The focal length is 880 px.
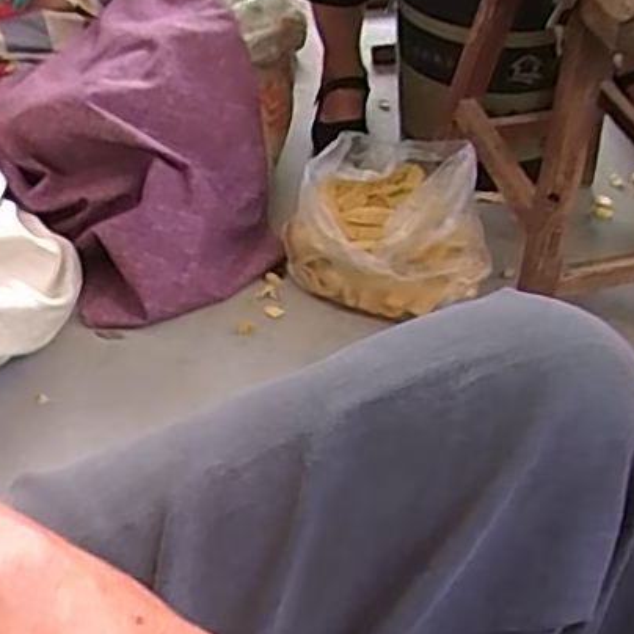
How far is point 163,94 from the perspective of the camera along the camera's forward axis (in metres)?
1.140

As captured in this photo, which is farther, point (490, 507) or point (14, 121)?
point (14, 121)

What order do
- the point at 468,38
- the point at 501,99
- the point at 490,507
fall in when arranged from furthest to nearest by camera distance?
1. the point at 501,99
2. the point at 468,38
3. the point at 490,507

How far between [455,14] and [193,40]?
0.362 m

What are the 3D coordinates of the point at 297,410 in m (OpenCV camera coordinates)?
(-0.008, 0.036, 0.344)

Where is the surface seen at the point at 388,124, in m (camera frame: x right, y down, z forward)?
(0.117, -0.314, 1.428)

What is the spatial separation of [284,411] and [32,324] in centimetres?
68.6

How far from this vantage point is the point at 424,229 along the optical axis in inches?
40.93

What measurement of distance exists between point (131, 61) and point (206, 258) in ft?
0.994

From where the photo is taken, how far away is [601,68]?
778 mm

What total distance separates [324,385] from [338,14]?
3.412 ft

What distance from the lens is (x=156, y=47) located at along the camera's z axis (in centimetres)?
118.3

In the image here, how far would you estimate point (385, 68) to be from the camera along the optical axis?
1.594 meters

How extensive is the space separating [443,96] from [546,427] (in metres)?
0.882

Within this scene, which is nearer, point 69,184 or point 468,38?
point 468,38

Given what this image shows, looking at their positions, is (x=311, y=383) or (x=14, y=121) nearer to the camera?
(x=311, y=383)

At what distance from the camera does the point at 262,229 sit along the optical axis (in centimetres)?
117.0

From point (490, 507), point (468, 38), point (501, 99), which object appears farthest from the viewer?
point (501, 99)

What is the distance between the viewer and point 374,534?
325 mm

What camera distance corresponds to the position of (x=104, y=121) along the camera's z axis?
109.6 centimetres

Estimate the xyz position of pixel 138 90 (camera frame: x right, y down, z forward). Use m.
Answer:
(-0.227, -0.290, 1.138)

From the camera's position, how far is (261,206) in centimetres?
118.7

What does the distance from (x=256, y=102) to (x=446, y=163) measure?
294 mm
